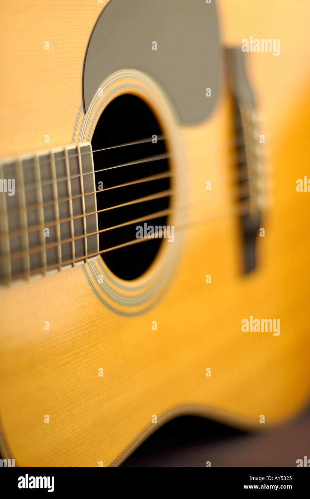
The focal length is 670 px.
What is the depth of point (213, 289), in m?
0.40
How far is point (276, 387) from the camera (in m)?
0.44
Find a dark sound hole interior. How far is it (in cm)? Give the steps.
Location: (117, 133)
Endpoints: (127, 94), (129, 280)
Span in pixels = √((129 - 127)² + (280 - 94)²) = 186 px
Actual span ≈ 10.0 cm
Depth = focal length × actual span / span in pixels = 670 × 10.0 / 186 = 36.0 cm
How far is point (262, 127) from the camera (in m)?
0.41
